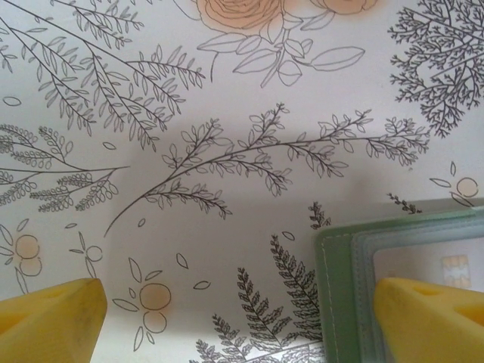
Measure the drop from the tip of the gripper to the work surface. I'd estimate 0.8 in.
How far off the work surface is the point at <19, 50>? Its height is 0.0 in.
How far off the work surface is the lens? The camera is at 4.5 in.
